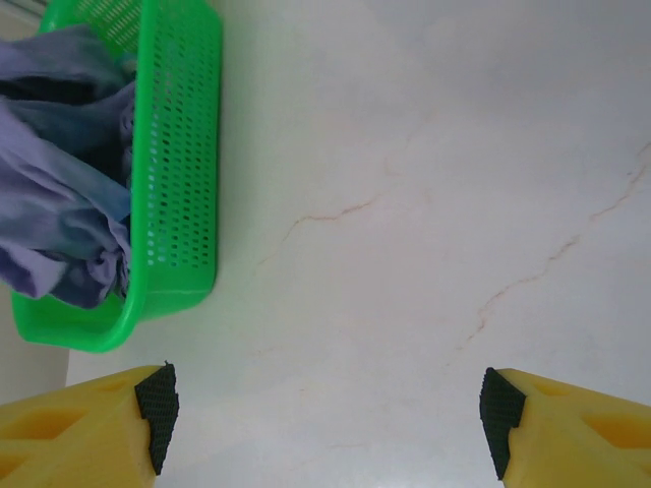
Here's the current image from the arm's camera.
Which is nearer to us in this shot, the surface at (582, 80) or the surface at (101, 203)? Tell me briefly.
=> the surface at (582, 80)
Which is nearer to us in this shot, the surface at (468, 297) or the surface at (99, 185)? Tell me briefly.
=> the surface at (468, 297)
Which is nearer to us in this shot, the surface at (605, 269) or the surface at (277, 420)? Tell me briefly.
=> the surface at (605, 269)
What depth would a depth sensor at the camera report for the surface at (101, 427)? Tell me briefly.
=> 7 cm from the camera.
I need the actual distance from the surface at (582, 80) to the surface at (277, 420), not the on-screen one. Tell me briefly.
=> About 30 cm.
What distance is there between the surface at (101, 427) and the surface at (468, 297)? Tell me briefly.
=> The distance is about 21 cm.
